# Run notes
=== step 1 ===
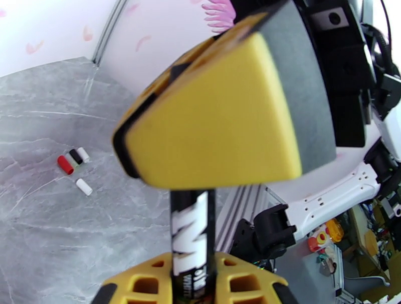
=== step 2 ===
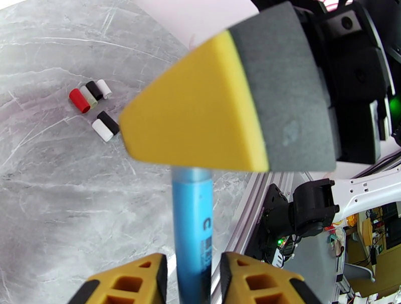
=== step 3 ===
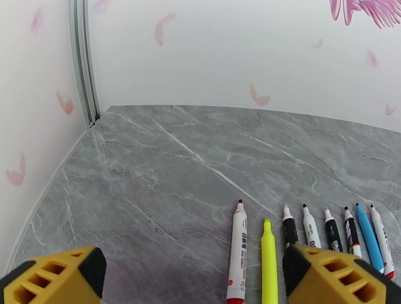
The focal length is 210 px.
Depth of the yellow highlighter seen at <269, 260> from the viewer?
That's 7.0 in.
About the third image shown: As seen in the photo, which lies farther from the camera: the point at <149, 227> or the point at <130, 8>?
The more distant is the point at <130, 8>.
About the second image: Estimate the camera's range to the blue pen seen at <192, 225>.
The depth is 2.9 in.
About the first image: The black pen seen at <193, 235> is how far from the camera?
Estimated at 2.3 in.
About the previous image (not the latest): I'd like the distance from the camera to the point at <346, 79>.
It's roughly 2.2 in from the lens.
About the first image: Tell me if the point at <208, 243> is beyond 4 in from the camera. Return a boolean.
False
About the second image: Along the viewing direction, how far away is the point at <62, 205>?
7.8 in.
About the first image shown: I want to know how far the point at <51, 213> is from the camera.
Around 10.5 in.
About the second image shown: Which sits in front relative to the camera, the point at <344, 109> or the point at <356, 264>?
That's the point at <344, 109>.
